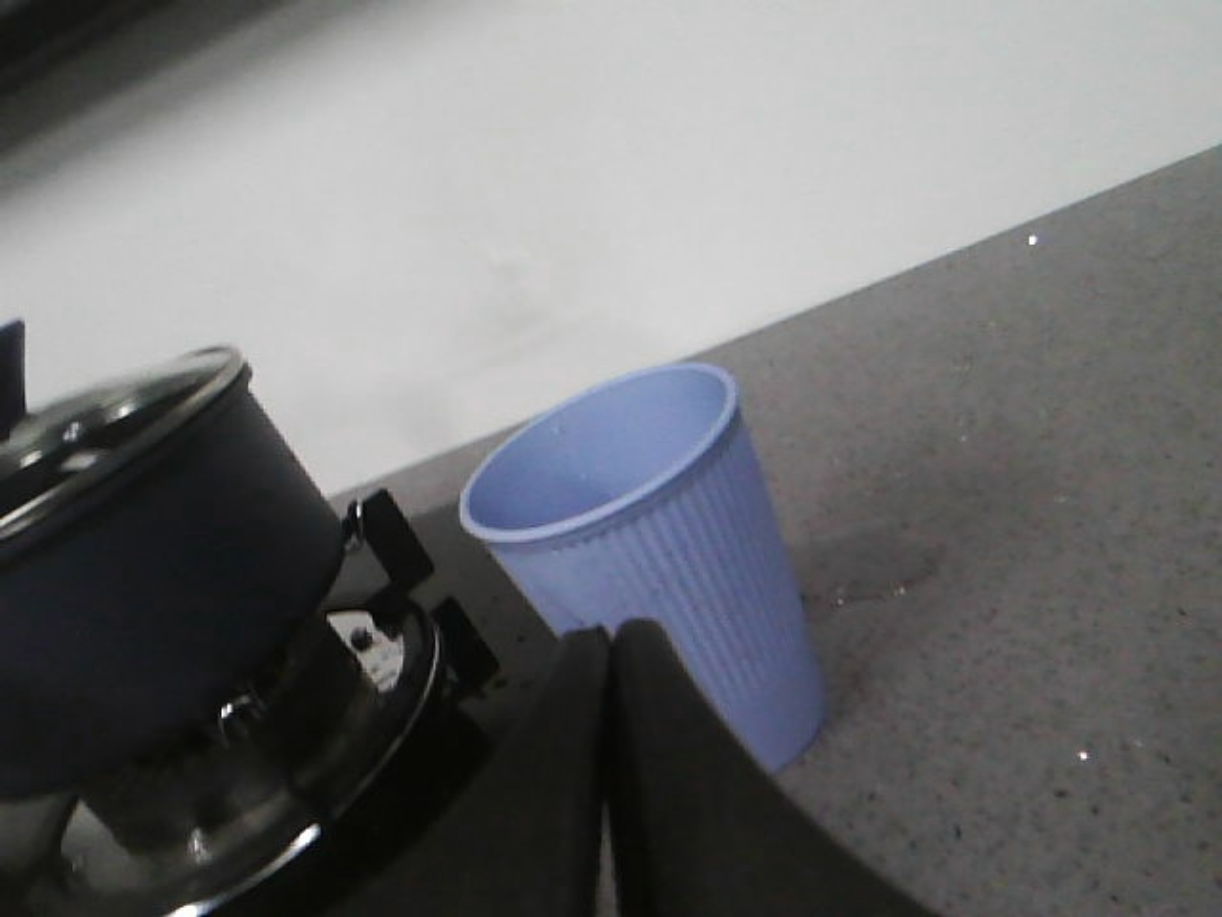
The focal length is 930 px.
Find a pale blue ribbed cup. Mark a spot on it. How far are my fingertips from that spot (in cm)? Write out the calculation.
Where the fingertips would meet: at (623, 692), depth ≈ 11.7 cm
Pale blue ribbed cup: at (621, 507), depth ≈ 21.2 cm
Forward = object depth − fingertip depth = 21.2 − 11.7 = 9.5 cm
Right of the fingertips ≈ 0.0 cm
Down from the fingertips ≈ -1.6 cm
Distance = √(forward² + right² + down²) = √(9.5² + 0.0² + (-1.6)²) = 9.6 cm
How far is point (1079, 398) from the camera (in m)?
0.357
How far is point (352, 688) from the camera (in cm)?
37.4
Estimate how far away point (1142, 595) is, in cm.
26.0
